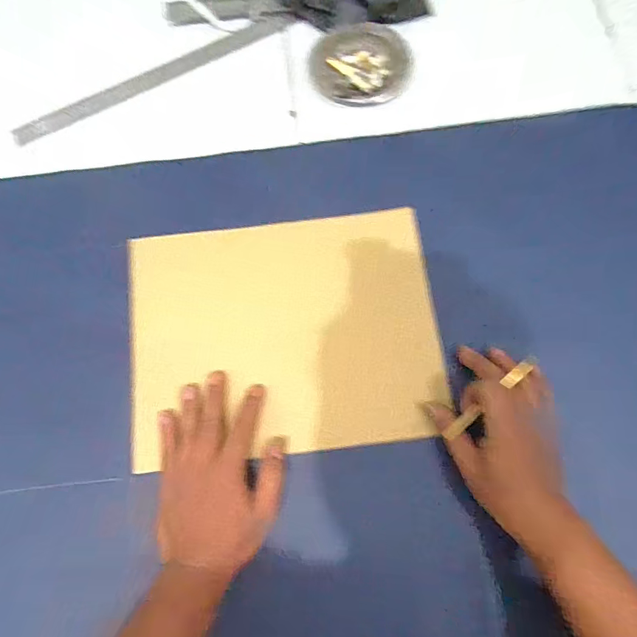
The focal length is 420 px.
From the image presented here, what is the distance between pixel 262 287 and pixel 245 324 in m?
0.045

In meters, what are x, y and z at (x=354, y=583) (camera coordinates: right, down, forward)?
(0.034, 0.248, 0.393)

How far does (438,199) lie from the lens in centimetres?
54.1

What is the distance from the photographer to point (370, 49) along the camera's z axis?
1.644 ft

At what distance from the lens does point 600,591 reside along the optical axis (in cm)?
29.2

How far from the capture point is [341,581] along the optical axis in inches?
15.49

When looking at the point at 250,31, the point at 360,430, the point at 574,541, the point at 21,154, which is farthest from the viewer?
the point at 250,31

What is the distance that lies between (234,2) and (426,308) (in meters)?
0.453

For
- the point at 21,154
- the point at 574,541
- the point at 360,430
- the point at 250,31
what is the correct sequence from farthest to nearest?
the point at 250,31 > the point at 21,154 > the point at 360,430 > the point at 574,541

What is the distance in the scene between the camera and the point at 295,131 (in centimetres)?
49.6

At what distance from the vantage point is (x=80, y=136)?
0.495m

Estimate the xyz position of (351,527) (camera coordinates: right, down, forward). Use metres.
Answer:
(0.032, 0.201, 0.402)

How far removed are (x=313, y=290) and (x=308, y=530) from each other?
23.9 cm

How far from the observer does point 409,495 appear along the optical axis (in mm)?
400

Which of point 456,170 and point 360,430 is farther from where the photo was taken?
point 456,170

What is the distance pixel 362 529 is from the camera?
401 millimetres

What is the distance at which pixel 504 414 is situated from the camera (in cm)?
35.4

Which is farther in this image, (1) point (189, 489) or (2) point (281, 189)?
(2) point (281, 189)

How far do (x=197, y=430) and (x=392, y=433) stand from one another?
18.1 centimetres

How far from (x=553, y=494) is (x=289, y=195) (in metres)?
0.432

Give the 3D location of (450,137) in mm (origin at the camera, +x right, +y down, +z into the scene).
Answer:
(157, -216, 502)

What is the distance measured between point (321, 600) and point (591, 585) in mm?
225
